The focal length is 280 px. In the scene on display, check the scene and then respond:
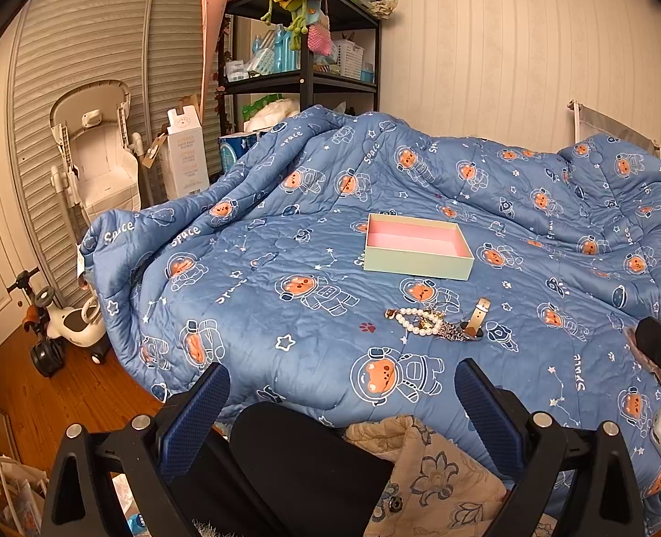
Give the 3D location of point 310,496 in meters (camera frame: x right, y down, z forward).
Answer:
(-0.024, 0.234, 0.220)

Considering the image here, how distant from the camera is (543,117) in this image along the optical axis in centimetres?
103.4

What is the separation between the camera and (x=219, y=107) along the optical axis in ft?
3.533

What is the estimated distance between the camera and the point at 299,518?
0.199 metres

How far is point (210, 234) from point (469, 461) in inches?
24.40

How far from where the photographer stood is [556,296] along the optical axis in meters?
0.423

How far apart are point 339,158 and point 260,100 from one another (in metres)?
1.386

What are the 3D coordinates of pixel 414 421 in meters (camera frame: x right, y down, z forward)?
(0.078, 0.143, 0.228)

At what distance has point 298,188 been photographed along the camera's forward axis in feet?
2.260

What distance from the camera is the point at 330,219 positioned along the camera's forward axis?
2.195 ft

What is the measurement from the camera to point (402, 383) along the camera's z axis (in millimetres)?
292

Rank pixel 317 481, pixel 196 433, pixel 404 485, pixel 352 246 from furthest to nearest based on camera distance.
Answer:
pixel 352 246 > pixel 317 481 > pixel 404 485 > pixel 196 433

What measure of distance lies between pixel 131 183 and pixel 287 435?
1392 mm

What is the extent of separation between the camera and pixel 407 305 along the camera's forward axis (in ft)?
1.374

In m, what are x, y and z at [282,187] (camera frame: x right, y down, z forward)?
(-0.122, -0.205, 0.689)

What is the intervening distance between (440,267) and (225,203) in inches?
19.46

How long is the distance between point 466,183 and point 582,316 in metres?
0.490

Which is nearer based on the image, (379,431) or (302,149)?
(379,431)

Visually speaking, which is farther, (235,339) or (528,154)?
(528,154)

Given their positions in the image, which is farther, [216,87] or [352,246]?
[216,87]

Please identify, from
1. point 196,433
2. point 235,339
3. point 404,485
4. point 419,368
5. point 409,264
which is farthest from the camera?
point 409,264

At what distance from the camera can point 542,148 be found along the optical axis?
1125 mm

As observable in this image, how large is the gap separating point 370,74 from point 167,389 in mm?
1715
